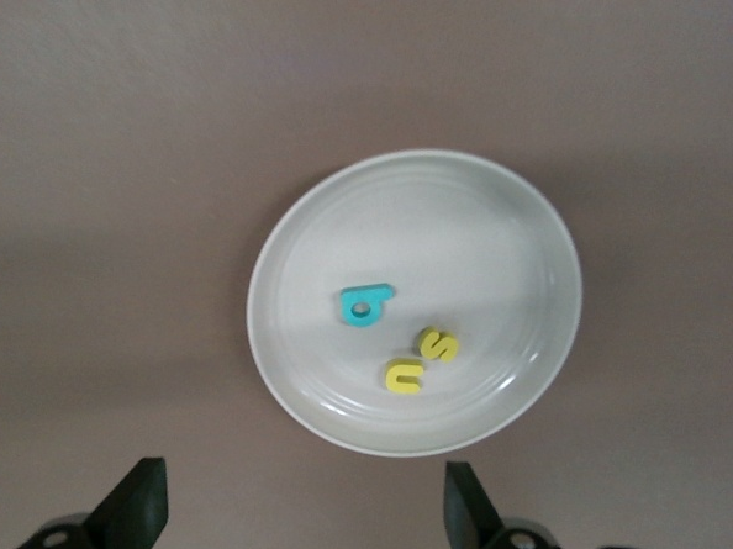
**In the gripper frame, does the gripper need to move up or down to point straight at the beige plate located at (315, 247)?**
up

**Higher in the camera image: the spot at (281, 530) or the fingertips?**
the fingertips

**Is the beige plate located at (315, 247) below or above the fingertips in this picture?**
above

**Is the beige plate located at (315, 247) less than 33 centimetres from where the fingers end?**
yes

